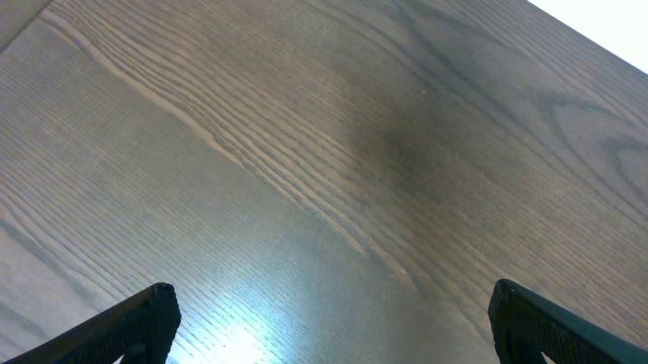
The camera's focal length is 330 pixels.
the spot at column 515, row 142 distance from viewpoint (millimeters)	354
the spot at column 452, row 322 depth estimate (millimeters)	323
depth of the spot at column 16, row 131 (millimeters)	347
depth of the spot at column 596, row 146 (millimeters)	354
